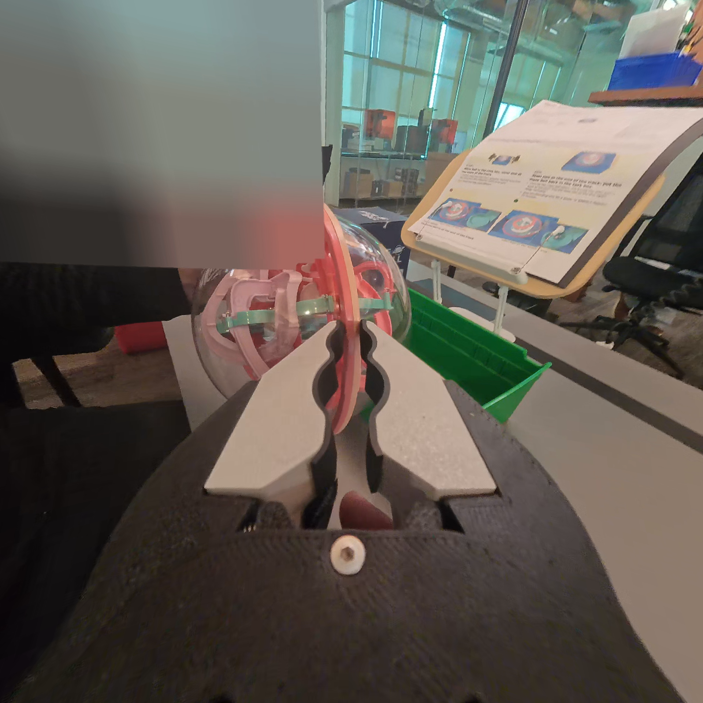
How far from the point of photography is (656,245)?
5.698 ft

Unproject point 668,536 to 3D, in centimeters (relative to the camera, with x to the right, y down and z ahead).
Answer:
(32.9, 19.2, 30.6)

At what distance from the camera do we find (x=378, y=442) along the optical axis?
74 mm

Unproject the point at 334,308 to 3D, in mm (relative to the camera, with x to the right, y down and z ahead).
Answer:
(-8, -21, 148)

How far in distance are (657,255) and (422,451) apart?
2518 mm

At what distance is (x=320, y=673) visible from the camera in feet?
0.125

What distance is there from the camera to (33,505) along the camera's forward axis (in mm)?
296

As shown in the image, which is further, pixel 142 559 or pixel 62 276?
pixel 62 276

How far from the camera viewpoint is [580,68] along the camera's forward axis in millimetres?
3488

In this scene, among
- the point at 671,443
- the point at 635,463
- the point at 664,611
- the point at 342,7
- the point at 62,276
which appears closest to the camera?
the point at 664,611

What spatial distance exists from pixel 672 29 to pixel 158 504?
1981mm

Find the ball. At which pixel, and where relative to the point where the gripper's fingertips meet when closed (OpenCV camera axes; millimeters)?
(266,323), offset (-45, 0, 2)

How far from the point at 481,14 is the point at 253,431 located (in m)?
6.739

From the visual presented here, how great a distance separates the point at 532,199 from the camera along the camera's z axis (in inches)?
18.64

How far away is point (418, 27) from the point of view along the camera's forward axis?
14.932 feet

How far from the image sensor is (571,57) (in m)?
3.533

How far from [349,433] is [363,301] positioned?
26.7 centimetres

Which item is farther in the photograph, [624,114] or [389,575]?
[624,114]

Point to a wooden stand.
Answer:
[620, 240]
